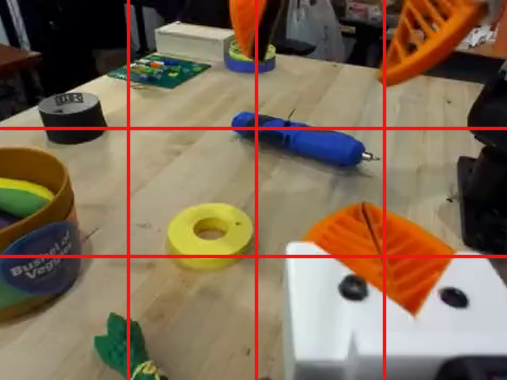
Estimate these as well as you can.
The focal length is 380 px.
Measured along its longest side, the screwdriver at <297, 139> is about 227 mm.
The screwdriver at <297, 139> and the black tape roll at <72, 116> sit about 324 mm from each other.
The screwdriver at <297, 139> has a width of 45 mm.
